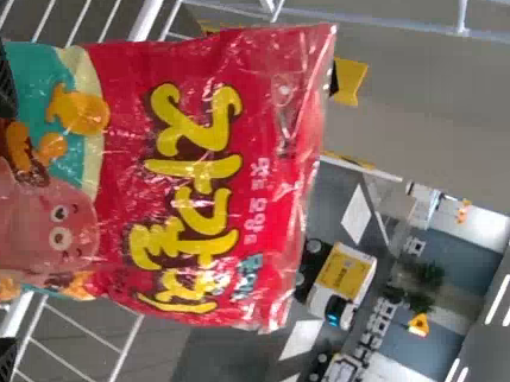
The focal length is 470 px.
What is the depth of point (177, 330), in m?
1.05
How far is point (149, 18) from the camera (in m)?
0.34
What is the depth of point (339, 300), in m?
4.33
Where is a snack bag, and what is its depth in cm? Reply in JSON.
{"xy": [146, 180], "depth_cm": 20.9}
